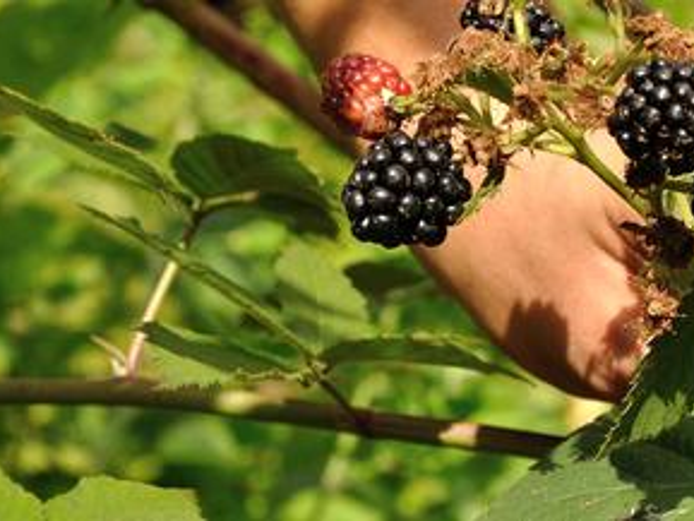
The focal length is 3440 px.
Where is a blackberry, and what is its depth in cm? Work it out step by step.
Position in the image: (407, 190)
Edges: (347, 217), (464, 169)
Apparent span = sqrt((464 - 347)^2 + (217 - 169)^2) = 126 px
Physical span: about 2.1 cm
Distance from the camera = focal length * physical span / apparent span = 3440 * 2.1 / 126 = 57.3 cm
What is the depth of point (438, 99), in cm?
57.3
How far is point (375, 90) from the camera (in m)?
0.594
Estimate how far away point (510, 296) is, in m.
0.713
